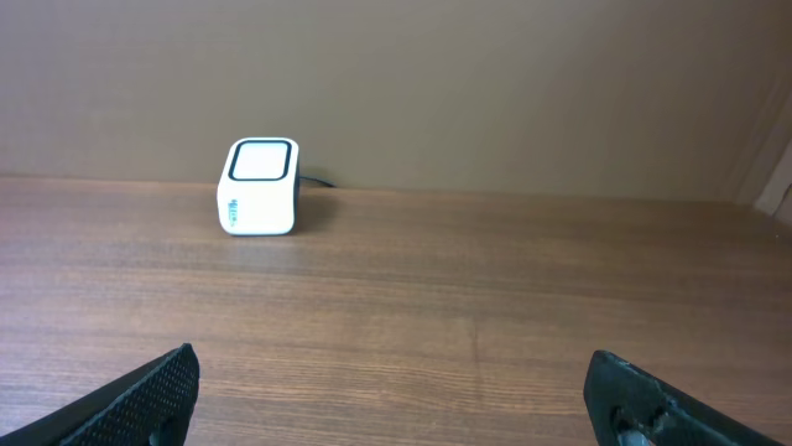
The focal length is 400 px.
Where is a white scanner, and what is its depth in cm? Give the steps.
Pixel: (260, 180)
Edges: (218, 186), (298, 186)
Size in the image = 298 − 218 = 80 px
Physical size ≈ 9.4 cm
Distance = focal length × physical size / size in the image = 400 × 9.4 / 80 = 47.0 cm
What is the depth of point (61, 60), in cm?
55.9
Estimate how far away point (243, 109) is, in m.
0.585
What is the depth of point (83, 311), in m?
0.365
